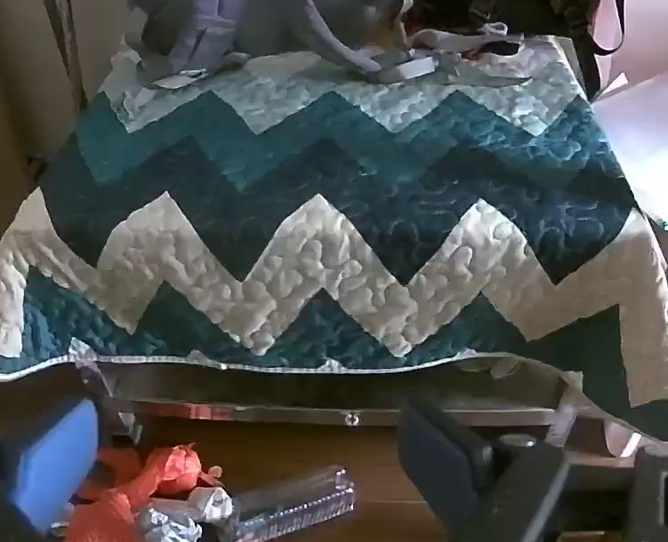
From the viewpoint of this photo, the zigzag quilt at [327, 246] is 0.567 m away.
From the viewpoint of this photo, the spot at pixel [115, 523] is 0.679 m away.
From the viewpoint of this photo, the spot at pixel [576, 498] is 0.085 m away.
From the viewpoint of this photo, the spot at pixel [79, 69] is 0.934 m away.
